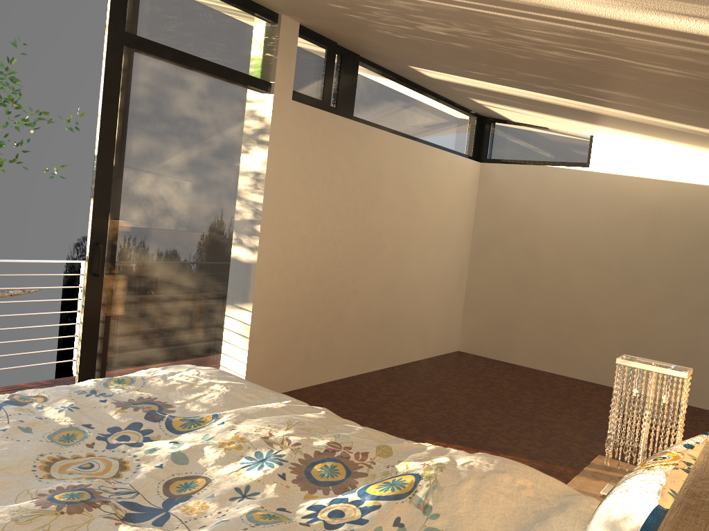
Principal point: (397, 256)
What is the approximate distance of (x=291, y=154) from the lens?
4.03 meters

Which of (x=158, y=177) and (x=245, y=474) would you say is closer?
(x=245, y=474)

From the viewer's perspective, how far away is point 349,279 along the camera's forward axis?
15.5ft

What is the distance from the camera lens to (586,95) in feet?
12.9

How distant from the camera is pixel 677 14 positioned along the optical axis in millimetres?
2139

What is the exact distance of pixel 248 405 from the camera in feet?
6.90

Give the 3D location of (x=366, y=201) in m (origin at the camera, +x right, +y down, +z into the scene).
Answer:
(-0.24, -0.43, 4.78)

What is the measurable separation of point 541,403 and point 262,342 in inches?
86.7

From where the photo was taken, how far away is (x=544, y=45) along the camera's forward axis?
3.00 metres

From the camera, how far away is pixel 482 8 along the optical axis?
2640 mm

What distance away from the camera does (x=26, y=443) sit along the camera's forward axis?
1554mm

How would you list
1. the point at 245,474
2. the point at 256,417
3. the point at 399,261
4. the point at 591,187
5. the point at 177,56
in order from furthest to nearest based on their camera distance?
the point at 591,187 → the point at 399,261 → the point at 177,56 → the point at 256,417 → the point at 245,474

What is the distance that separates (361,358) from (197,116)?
2385 millimetres

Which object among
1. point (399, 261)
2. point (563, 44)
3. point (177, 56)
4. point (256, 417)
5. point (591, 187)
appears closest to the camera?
point (256, 417)

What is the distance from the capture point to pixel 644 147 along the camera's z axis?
5439 mm

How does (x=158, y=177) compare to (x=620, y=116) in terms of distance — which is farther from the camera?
(x=620, y=116)

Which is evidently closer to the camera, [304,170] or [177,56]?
[177,56]

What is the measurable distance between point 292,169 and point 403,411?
1785 mm

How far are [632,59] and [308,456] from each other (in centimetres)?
232

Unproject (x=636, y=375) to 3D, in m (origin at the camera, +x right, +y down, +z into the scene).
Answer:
(0.86, 0.43, 2.20)

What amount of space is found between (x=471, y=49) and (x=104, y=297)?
2.38 m

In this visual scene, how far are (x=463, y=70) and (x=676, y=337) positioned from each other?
2.98m

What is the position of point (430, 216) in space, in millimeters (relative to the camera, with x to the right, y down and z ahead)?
(303, -370, 5609)
